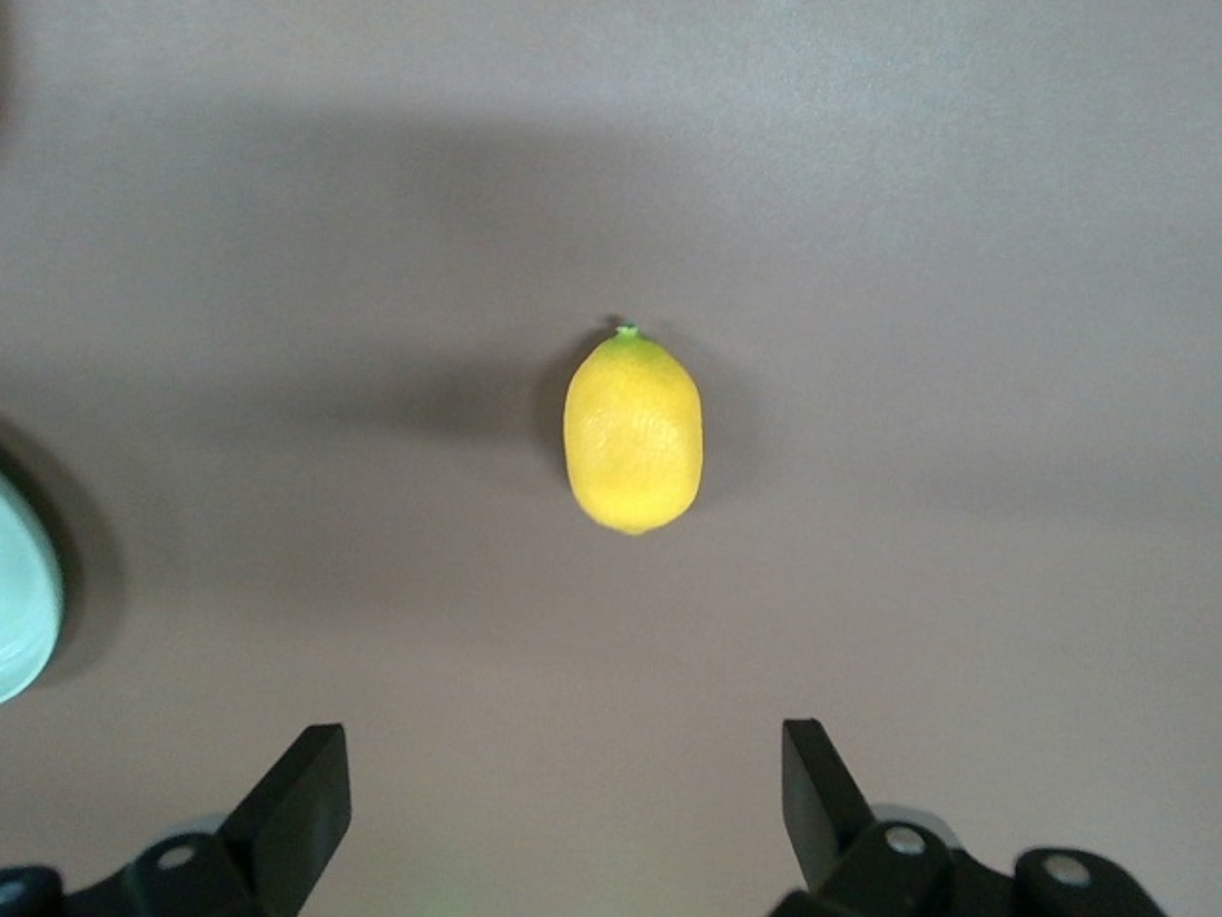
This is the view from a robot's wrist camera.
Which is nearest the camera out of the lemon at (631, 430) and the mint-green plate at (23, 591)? The nearer one is the lemon.
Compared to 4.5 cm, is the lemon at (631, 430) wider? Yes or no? Yes.
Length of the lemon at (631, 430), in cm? Best guess, 9.0 cm.
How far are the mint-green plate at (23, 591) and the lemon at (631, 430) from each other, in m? About 0.349 m.
